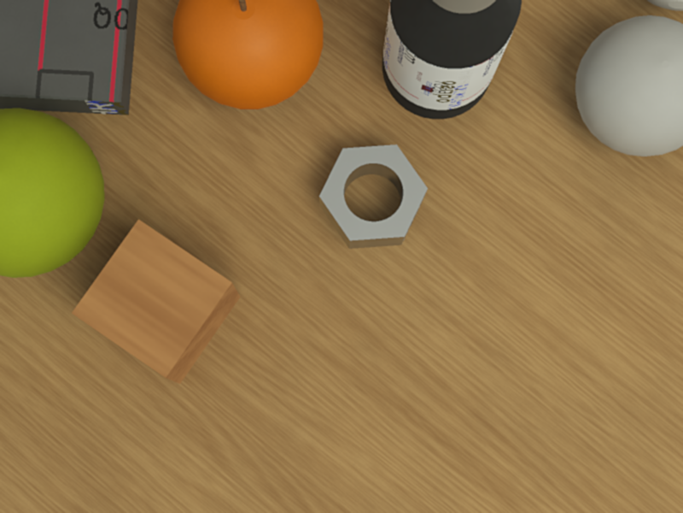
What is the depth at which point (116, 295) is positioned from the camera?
45.2 cm

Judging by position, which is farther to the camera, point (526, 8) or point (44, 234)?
point (526, 8)

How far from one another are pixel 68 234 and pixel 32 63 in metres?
0.08

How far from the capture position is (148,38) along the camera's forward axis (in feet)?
1.69

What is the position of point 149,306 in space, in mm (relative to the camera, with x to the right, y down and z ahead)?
(-73, 19, 452)

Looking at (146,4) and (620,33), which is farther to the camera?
(146,4)

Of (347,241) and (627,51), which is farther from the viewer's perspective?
(347,241)

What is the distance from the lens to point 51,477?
48.4 cm

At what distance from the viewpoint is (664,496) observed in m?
0.49

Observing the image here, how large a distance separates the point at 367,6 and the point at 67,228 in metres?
0.17

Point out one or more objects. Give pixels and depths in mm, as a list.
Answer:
- ball [634, 86]: 458 mm

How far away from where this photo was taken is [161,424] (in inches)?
19.22

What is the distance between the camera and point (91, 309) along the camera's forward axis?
45.1cm

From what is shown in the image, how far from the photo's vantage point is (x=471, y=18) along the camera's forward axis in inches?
16.33

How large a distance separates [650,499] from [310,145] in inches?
8.04

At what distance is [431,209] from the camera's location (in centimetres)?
50.4

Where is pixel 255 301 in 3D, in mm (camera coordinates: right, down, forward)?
(-36, 19, 497)

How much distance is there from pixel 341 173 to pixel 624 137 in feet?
0.38
